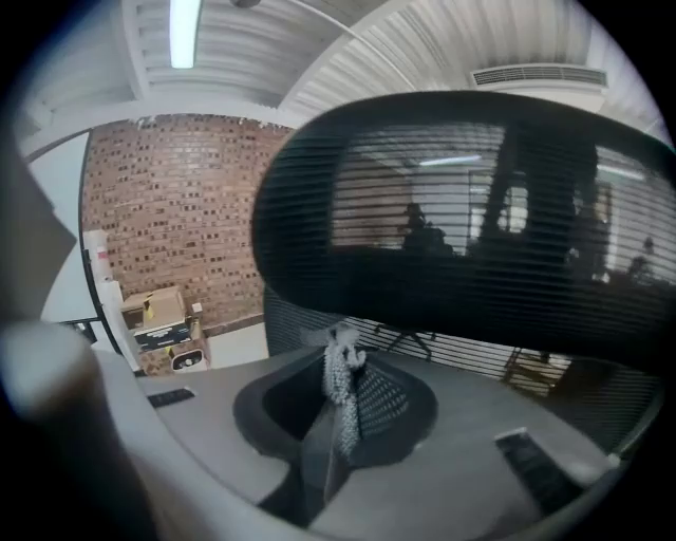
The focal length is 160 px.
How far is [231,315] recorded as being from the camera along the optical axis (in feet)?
4.882

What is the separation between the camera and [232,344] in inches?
51.11

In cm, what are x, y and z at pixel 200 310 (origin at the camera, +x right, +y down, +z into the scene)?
(-141.6, 40.1, 126.4)

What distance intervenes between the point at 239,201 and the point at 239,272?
0.719m

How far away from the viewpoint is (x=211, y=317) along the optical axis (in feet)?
4.432

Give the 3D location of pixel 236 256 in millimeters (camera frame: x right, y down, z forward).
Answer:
(-1065, -144, 1439)

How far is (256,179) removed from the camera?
1.396 m

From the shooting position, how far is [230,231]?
1.360 metres

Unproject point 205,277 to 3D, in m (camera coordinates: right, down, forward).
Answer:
(-1.321, 0.068, 1.272)

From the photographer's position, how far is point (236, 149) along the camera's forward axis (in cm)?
118.2

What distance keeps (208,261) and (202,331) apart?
0.688 m

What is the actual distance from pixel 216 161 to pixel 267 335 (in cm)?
181.1

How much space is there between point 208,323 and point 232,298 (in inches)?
15.15

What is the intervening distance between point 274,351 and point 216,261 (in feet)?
5.292

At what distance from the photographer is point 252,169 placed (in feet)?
4.423

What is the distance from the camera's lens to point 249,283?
1.578m

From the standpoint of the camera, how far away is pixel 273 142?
138.8 centimetres
